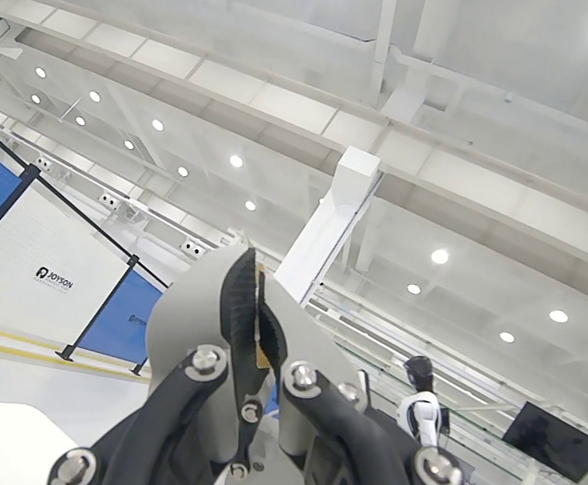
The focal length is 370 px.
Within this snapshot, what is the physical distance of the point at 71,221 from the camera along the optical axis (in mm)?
2678

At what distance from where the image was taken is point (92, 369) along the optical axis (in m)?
3.320

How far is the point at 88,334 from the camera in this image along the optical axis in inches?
133.04

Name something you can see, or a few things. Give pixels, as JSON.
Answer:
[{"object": "key", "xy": [263, 355]}]

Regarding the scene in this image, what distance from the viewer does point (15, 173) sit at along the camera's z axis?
7.095 feet

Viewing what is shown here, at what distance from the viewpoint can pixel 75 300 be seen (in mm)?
3051
